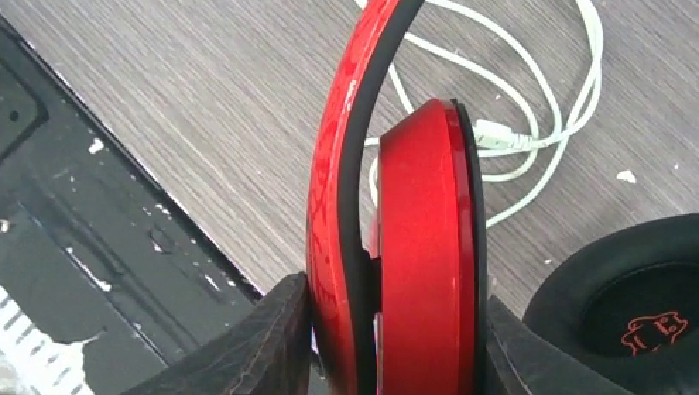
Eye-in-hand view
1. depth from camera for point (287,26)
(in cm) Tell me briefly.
I'd say 36.0 cm.
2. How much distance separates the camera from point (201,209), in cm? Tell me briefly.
About 35.9 cm.
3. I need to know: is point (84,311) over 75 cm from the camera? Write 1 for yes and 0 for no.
0
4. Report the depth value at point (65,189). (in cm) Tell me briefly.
About 37.1 cm from the camera.
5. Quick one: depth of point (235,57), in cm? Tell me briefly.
Maybe 36.3 cm.
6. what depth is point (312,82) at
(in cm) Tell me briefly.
About 35.5 cm.
